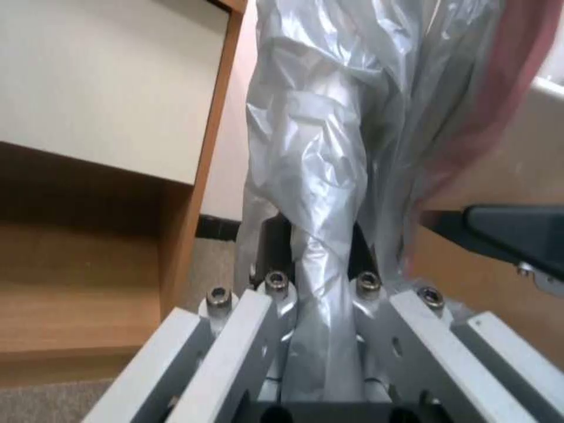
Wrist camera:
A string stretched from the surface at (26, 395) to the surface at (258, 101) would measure 45.8 cm.
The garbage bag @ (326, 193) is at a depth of 10.9 cm.
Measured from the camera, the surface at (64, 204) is 54.5 cm away.
